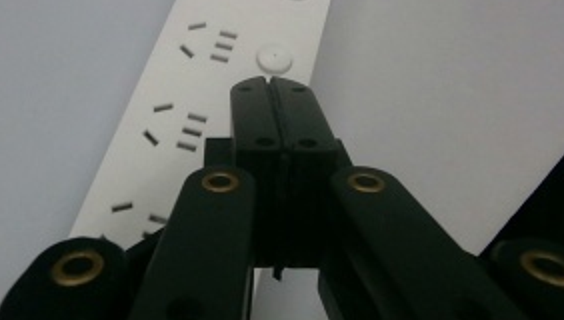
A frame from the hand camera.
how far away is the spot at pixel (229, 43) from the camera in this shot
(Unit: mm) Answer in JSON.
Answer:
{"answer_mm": 185}
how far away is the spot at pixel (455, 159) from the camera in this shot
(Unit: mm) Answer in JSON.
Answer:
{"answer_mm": 207}
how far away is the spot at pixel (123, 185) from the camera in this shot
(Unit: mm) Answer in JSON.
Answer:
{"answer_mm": 158}
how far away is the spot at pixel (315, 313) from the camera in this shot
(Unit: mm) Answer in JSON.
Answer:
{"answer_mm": 176}
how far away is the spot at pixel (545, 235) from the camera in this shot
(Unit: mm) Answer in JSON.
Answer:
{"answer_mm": 199}
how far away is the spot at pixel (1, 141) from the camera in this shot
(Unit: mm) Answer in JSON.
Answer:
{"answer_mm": 189}
